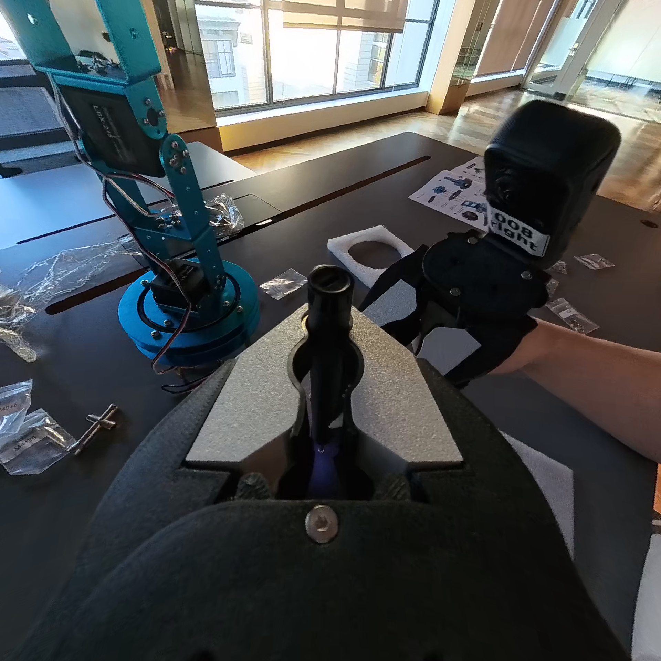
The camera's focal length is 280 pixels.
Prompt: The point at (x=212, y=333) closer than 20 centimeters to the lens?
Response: no

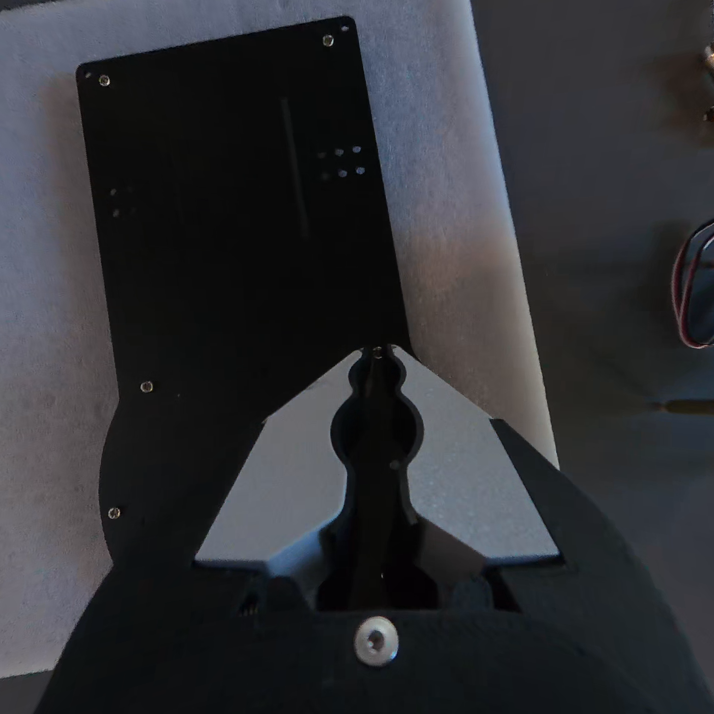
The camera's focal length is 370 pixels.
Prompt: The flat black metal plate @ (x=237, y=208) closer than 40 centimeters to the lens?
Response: yes

